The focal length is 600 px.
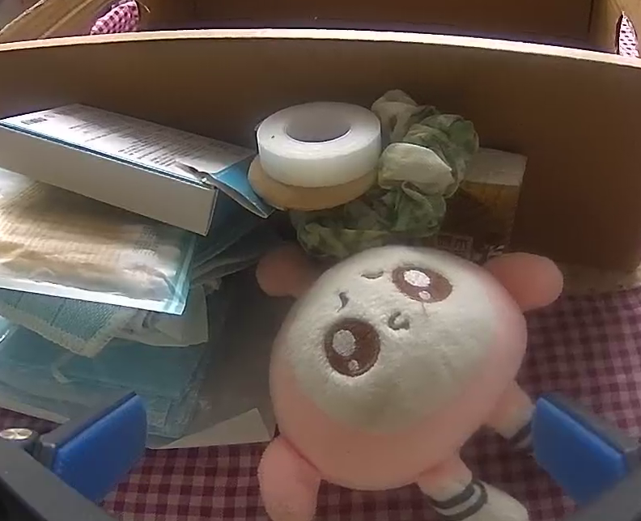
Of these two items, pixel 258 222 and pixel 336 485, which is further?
pixel 258 222

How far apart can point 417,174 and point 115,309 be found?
0.125 metres

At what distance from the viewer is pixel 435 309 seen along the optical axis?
20.0 centimetres

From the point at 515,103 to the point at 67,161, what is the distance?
0.190 m

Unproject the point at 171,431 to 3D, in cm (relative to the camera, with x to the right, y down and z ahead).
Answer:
(-6.3, 7.2, 24.3)

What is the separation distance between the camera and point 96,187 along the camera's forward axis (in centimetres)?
23.9

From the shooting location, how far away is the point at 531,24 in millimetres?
466

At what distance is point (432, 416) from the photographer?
19.0 centimetres

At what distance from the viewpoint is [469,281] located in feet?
0.694

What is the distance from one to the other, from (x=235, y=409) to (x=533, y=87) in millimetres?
183

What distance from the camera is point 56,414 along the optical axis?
0.820 ft

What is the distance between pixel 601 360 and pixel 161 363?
20.2 cm

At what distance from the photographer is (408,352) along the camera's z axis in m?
0.192

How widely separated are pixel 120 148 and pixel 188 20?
34.4 centimetres

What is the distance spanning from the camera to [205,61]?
0.264 meters

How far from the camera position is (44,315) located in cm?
22.9

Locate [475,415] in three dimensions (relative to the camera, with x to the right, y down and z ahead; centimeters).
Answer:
(5.3, 5.3, 19.7)

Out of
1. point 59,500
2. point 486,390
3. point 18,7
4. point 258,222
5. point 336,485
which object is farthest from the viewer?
point 18,7

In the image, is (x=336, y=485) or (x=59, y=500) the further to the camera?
(x=336, y=485)

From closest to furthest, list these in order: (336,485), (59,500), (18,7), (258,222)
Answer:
(59,500), (336,485), (258,222), (18,7)

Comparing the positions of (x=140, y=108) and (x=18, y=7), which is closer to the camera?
(x=140, y=108)

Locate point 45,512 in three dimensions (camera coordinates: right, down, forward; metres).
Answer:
(-0.035, 0.032, 0.066)

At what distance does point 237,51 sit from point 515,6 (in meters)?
0.309
